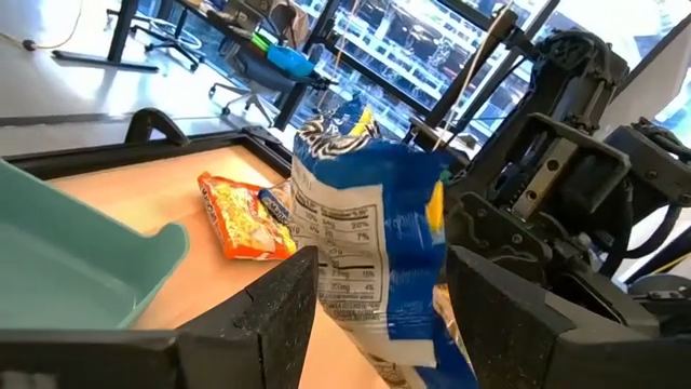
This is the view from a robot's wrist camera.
Would you be wrong to say the teal tray seen at [84, 270] is in neither the centre nor the right of the picture?
no
On which side should I place a label so it stays clear of the teal tray seen at [84, 270], left or right?
right
